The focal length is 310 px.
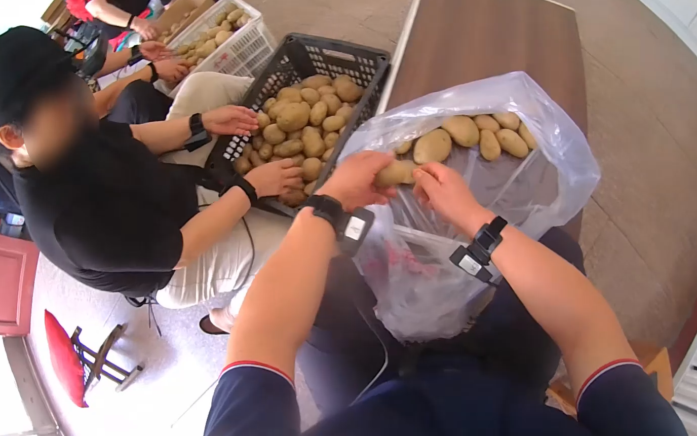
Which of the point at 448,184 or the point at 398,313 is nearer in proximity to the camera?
the point at 448,184

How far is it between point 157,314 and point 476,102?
1417 millimetres

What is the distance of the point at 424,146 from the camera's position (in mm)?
653

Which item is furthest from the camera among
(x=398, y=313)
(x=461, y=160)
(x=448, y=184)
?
(x=461, y=160)

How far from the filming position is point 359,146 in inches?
24.35

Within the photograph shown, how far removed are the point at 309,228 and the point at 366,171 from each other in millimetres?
131

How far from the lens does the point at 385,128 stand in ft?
1.942

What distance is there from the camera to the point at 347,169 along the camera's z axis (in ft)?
1.528

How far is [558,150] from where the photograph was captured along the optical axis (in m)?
0.460

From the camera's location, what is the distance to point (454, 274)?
1.899 feet

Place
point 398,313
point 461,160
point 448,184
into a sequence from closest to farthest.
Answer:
point 448,184 → point 398,313 → point 461,160

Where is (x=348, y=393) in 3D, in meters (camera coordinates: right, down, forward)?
(-0.002, 0.310, 0.491)

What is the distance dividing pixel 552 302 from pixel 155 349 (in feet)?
4.781

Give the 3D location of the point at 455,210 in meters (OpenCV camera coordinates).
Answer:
(0.162, -0.012, 0.453)

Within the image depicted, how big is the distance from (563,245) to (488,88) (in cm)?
32.7

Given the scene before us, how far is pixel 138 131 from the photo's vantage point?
0.663 m

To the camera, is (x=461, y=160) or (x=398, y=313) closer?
(x=398, y=313)

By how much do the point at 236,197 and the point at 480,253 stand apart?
497 millimetres

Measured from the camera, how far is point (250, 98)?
85.7cm

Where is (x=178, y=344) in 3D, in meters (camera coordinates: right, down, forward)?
(-0.712, 0.525, 1.080)

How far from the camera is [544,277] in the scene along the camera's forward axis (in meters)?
0.337

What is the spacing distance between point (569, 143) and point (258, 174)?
657 mm
